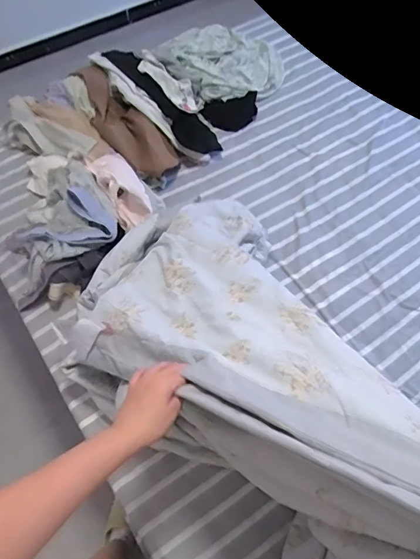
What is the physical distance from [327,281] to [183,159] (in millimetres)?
481

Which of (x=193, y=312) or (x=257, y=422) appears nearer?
(x=257, y=422)

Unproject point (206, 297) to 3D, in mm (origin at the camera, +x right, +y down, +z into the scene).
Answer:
(-6, 30, 725)

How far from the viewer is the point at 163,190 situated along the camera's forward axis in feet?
3.672

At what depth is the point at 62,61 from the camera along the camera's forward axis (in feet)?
7.036

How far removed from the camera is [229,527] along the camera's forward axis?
75.6 centimetres

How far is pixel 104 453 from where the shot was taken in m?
0.444

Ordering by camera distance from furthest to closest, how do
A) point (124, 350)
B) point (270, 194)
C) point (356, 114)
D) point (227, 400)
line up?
point (356, 114), point (270, 194), point (124, 350), point (227, 400)

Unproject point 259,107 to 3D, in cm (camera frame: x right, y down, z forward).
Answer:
(14.0, -48.8, 125.1)

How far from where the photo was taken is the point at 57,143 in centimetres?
115.7

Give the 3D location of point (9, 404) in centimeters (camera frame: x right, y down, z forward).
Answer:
(-70.6, 44.0, 155.1)

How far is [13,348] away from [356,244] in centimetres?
120.3

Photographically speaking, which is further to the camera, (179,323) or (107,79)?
(107,79)

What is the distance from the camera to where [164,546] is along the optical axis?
740mm

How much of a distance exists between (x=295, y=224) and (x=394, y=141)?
0.411 metres

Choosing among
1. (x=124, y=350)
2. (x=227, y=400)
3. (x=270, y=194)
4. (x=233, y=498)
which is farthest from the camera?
(x=270, y=194)

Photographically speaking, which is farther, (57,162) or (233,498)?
(57,162)

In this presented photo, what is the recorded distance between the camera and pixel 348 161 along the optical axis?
3.816 ft

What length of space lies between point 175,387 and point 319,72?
1.143 metres

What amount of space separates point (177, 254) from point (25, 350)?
3.315 ft

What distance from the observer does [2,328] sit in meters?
1.537

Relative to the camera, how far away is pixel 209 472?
2.629 feet

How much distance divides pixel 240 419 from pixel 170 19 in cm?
244.4
